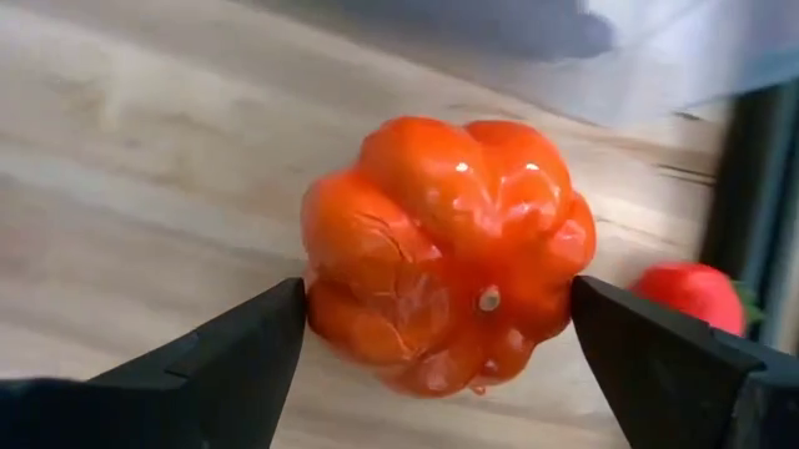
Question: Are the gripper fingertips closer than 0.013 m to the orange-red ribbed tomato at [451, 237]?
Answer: No.

